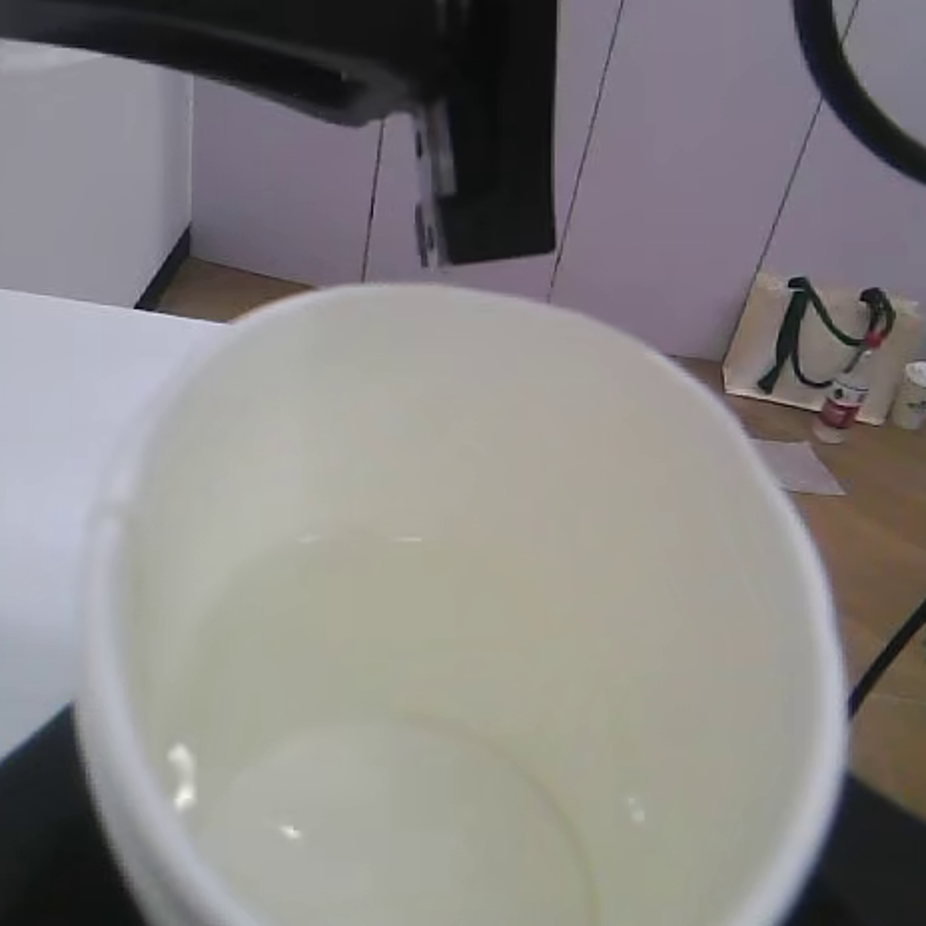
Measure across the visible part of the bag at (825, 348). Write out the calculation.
Actual size ≈ 24.2 cm
Endpoints: (813, 409), (838, 292)
Size in the image = √((838 − 813)² + (409 − 292)²) = 120 px
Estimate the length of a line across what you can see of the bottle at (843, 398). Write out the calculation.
Actual size ≈ 23.9 cm
Endpoints: (824, 441), (874, 333)
Size in the image = √((874 − 824)² + (441 − 333)²) = 119 px
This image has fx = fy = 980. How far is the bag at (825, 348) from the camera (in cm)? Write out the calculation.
Distance = focal length × actual size ÷ size in the image = 980 × 24.2 ÷ 120 = 197.6 cm
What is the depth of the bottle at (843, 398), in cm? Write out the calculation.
Distance = focal length × actual size ÷ size in the image = 980 × 23.9 ÷ 119 = 196.8 cm
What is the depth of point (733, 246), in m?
1.982
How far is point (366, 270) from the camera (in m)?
2.058
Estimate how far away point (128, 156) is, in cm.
155.8
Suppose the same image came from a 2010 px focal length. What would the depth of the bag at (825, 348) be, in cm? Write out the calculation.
Distance = focal length × actual size ÷ size in the image = 2010 × 24.2 ÷ 120 = 405.4 cm
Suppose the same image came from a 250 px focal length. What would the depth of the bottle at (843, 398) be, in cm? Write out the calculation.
Distance = focal length × actual size ÷ size in the image = 250 × 23.9 ÷ 119 = 50.2 cm
